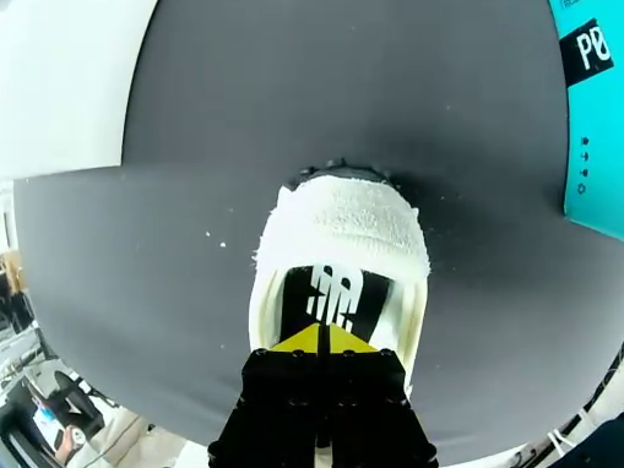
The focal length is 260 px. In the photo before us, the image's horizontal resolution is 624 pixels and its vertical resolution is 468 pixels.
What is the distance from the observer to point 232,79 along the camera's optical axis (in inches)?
6.33

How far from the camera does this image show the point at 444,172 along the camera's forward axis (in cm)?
16.1

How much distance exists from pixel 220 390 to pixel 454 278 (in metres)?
0.254

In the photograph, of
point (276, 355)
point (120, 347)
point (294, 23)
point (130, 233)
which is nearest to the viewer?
point (276, 355)

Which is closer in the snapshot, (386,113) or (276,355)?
(276,355)

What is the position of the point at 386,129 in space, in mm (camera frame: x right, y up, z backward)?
(50, 70, -159)

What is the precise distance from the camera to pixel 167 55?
6.26 inches

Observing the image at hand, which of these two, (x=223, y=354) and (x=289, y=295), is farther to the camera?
(x=223, y=354)

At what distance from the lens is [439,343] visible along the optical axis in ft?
0.626

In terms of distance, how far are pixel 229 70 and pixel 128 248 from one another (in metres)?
0.182

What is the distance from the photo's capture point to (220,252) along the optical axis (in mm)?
192

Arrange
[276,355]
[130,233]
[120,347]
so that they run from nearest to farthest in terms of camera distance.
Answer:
[276,355] → [130,233] → [120,347]

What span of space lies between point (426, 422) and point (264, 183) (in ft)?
0.980

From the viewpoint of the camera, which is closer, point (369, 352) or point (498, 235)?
point (369, 352)

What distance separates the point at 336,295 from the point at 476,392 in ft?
0.726

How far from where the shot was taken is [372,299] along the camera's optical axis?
0.142 metres

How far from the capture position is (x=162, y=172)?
0.598ft

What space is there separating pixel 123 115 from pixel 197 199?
11.5 cm

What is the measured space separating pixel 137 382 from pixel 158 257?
221 millimetres

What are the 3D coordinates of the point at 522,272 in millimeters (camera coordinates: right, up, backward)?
(182, -34, -169)

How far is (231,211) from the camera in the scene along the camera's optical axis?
18.3cm

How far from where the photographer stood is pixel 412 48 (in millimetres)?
142

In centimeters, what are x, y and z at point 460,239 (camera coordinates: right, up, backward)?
(10.9, -0.4, -17.0)
